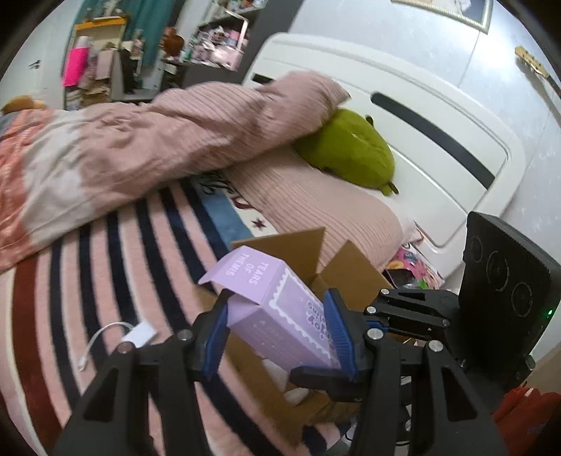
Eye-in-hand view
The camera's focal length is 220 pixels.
From the viewpoint of this photo, the point at x=396, y=246 is 0.491 metres away.
The camera is separated from the striped blanket at x=105, y=263 by 0.280 metres.
Of the pink duvet at x=158, y=140 and the green plush at x=351, y=151, the one sitting further away is the green plush.
Between the point at x=201, y=97 and the white headboard at x=438, y=133, the one lying at greater depth is the white headboard at x=438, y=133.
